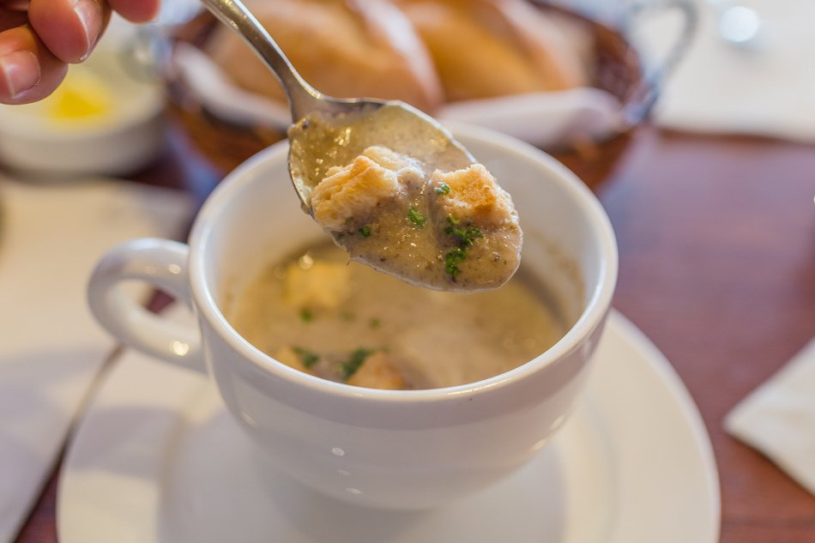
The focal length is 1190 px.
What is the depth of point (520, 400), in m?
0.25
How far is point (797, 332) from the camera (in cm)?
35.9
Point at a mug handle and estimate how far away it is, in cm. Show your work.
Position in the image: (137, 316)
Opposite edges: (118, 244), (187, 368)
Size in the image = √((187 - 118)² + (368 - 244)²) = 142 px
Actual size ≈ 3.4 cm
Depth = focal length · actual size / size in the image = 1190 · 3.4 / 142 = 28.5 cm
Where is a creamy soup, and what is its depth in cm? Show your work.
Position in the image: (389, 323)
Opposite edges: (230, 308), (557, 339)
Size in the image = √((557 - 230)² + (339 - 308)²) = 328 px
Actual size ≈ 8.6 cm
Depth = focal length · actual size / size in the image = 1190 · 8.6 / 328 = 31.2 cm
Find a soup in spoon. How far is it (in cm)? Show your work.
Position in the image: (407, 202)
Opposite edges: (289, 129), (517, 267)
Size in the image = √((517 - 289)² + (267 - 129)²) = 267 px
Actual size ≈ 5.9 cm
Depth = focal length · actual size / size in the image = 1190 · 5.9 / 267 = 26.3 cm
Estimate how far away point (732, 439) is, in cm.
31.8
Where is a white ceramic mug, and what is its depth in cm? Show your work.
Position in the image: (350, 415)
Opposite edges: (97, 316), (594, 346)
Size in the image = √((594 - 97)² + (346 - 316)²) = 498 px
Actual size ≈ 11.0 cm
Depth = focal length · actual size / size in the image = 1190 · 11.0 / 498 = 26.3 cm
